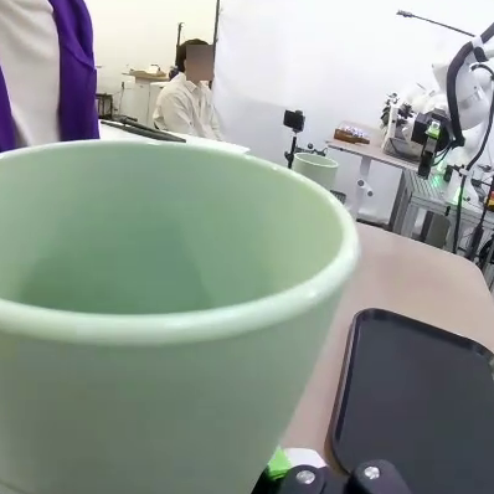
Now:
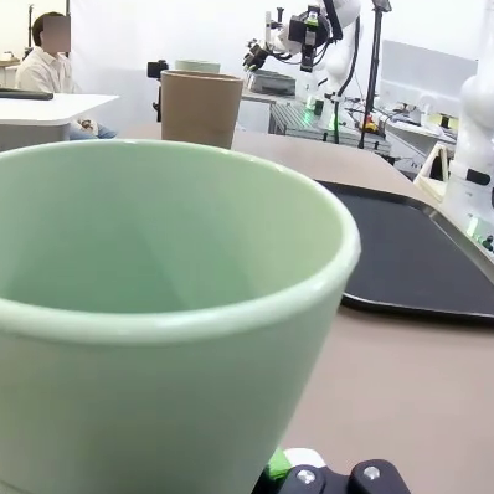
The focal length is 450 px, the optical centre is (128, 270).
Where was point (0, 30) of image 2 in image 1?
[148, 41]
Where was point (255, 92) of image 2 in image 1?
[386, 154]
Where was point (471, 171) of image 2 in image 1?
out of view
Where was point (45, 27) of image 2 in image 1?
[188, 56]
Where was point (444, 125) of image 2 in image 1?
out of view
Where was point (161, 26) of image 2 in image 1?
[306, 65]
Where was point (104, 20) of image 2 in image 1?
[250, 50]
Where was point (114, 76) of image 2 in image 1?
[254, 108]
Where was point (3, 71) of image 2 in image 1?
[148, 85]
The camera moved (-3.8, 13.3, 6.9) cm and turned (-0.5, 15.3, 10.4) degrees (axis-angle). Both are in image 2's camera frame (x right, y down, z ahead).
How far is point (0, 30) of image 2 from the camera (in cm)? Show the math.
In image 1: (148, 41)
Lens distortion: too large to triangulate
Depth ≈ 348.7 cm
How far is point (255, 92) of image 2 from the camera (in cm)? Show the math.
In image 1: (386, 154)
Lens distortion: too large to triangulate
Depth ≈ 201.7 cm
